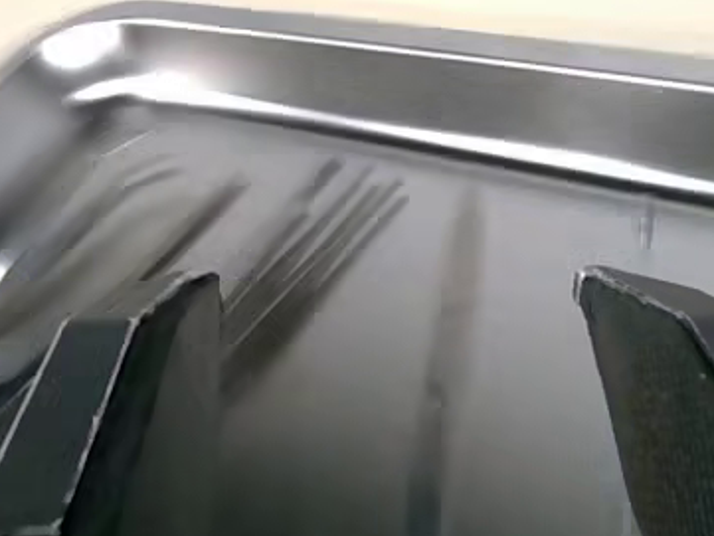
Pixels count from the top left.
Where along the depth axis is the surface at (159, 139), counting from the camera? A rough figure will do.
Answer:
About 10 inches from the camera.
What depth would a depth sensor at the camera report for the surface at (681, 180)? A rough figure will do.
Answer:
The depth is 7 inches.
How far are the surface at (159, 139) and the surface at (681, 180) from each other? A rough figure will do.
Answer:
roughly 6 inches
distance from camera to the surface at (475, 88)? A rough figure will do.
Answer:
Approximately 8 inches.
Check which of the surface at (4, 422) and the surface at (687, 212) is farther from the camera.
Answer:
The surface at (687, 212), I'd say.
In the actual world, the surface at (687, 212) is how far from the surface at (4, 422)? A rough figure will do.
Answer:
The distance is about 6 inches.
